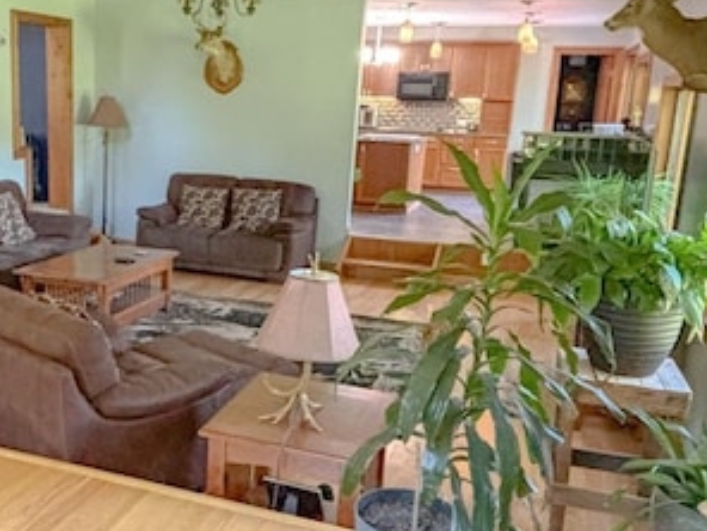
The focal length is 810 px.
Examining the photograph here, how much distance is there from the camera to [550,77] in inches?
433

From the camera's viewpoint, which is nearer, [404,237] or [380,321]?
[380,321]

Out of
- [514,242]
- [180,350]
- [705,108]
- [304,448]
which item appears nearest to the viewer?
[514,242]

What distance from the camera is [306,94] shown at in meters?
7.27

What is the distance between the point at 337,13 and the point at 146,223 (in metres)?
2.44

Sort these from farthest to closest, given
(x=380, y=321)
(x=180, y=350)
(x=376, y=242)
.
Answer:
(x=376, y=242), (x=380, y=321), (x=180, y=350)

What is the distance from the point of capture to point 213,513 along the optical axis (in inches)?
98.4

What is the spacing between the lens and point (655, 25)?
3709 millimetres

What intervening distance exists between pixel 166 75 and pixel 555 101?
5.56 metres

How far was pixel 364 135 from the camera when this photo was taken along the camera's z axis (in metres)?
9.95

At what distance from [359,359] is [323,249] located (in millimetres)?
5402

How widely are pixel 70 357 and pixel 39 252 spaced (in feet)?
10.8

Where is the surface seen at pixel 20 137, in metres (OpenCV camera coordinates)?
(-2.86, -1.11, 6.62)

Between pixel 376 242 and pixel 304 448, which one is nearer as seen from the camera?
pixel 304 448

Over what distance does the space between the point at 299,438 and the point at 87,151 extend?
5.89 metres

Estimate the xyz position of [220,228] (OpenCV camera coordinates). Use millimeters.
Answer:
(-1169, -324, 7011)

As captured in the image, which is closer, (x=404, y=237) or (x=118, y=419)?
(x=118, y=419)

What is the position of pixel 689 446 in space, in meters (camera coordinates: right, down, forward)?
(0.64, 0.36, 1.75)

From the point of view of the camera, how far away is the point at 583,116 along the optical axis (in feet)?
36.5

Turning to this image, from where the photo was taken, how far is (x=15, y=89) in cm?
640

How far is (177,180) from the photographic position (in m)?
7.32

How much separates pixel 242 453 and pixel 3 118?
4.85 m

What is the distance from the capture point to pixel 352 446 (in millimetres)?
2515
